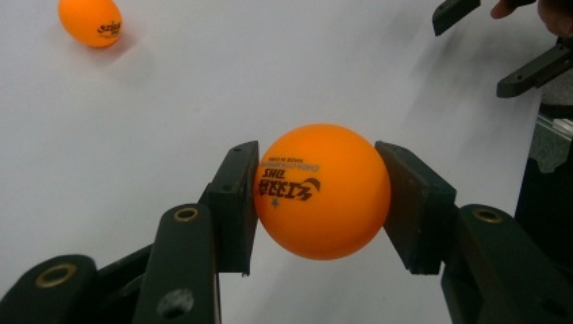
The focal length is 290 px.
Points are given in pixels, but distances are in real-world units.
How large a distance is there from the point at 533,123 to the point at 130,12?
0.37 m

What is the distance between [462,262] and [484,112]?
242 mm

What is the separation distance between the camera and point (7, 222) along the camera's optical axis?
6.96 inches

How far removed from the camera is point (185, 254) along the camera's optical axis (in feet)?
0.19

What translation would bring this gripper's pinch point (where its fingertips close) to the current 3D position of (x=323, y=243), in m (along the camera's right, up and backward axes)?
(0.001, -0.021, 0.029)

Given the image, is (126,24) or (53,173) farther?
(126,24)

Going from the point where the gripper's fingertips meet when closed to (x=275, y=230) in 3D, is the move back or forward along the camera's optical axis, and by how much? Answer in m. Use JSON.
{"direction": "back", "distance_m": 0.025}

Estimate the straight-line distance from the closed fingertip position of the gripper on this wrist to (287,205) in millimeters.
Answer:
33

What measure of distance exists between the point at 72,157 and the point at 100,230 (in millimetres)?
56

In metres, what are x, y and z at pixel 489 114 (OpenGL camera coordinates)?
(0.181, 0.043, -0.260)

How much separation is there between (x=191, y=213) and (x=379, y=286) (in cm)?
15.9

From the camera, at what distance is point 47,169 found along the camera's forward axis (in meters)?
0.19

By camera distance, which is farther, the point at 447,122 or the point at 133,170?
the point at 447,122

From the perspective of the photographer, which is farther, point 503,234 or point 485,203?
point 485,203

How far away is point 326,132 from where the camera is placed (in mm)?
90

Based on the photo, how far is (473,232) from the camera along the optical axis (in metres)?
0.07

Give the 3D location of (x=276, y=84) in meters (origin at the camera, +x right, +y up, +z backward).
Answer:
(-0.008, 0.064, -0.241)

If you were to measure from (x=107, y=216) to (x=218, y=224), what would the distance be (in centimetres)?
14.4

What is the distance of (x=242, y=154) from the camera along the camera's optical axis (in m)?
0.10

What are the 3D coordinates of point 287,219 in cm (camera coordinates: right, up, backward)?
(0.0, -1.6, -8.3)

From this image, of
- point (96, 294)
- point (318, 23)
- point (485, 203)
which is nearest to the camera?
point (96, 294)

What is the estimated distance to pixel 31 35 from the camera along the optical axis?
0.23 metres

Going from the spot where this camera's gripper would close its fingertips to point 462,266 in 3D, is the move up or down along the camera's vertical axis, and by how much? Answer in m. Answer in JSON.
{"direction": "down", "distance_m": 0.023}

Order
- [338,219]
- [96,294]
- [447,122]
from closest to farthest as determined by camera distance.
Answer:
1. [96,294]
2. [338,219]
3. [447,122]

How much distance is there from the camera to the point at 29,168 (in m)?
0.19

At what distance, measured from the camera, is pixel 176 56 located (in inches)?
9.38

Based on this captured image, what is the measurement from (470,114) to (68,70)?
0.33 m
